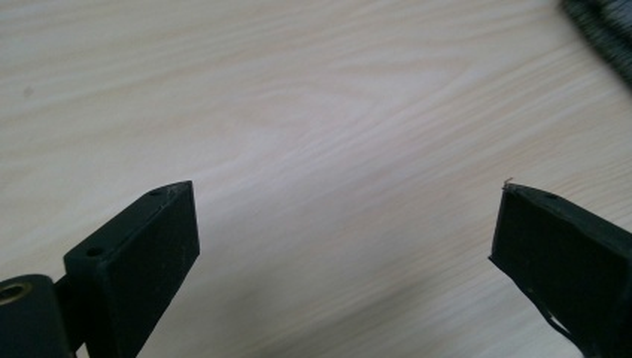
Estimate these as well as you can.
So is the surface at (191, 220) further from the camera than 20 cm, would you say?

No

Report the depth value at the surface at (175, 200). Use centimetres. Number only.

8.1

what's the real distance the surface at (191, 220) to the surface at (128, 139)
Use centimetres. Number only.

8.1

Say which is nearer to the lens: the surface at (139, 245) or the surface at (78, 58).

surface at (139, 245)

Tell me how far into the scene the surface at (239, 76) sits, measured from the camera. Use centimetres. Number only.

16.3

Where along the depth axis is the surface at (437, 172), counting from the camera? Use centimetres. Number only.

14.2

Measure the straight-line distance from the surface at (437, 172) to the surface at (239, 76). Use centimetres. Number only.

10.6

